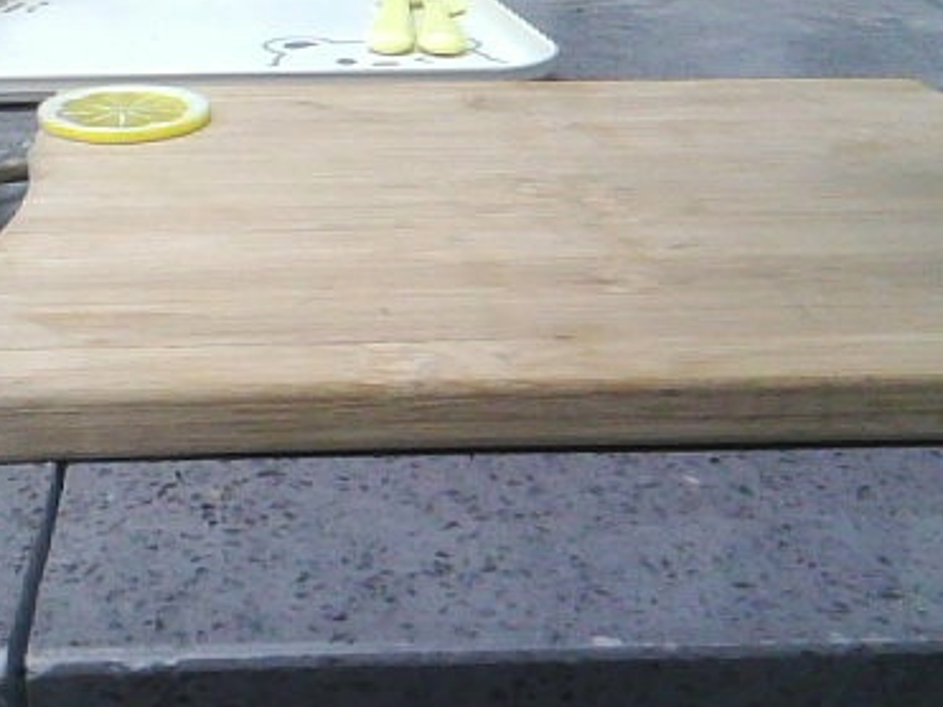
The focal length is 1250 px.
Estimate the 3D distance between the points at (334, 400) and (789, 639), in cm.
9.5
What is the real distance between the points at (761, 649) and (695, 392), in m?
0.062
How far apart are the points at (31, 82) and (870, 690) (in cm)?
37.7
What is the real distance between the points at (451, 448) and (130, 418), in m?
0.066
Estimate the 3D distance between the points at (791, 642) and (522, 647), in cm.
4.5
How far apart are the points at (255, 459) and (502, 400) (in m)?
0.052
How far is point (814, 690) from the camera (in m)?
0.212
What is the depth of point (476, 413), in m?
0.256
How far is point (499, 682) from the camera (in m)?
0.210
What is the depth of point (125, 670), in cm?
20.6
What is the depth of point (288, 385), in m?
0.257
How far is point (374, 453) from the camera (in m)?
0.260
